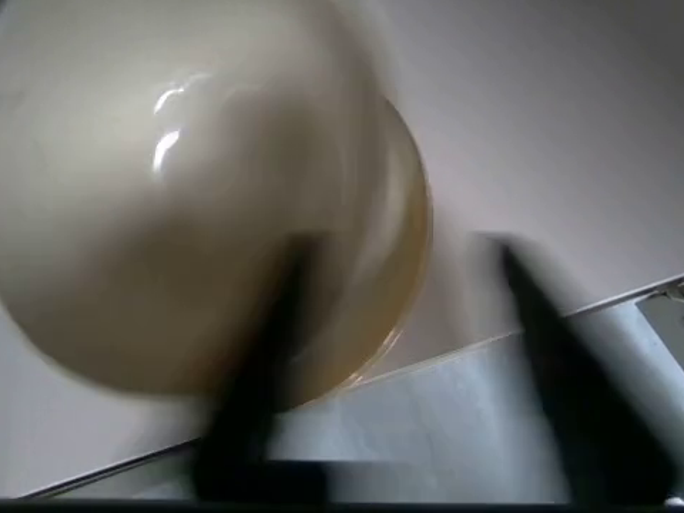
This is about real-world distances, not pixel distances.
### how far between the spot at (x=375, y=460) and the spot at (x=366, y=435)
around 0.031m

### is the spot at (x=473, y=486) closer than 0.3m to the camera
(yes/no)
no

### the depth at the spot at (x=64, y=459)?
around 0.218m

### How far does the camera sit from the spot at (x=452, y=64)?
around 0.195m

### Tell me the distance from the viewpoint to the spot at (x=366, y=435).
around 0.574m

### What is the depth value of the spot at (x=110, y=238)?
around 0.163m

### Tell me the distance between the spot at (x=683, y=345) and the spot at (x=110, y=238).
around 0.368m

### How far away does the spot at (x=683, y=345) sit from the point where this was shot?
around 0.320m

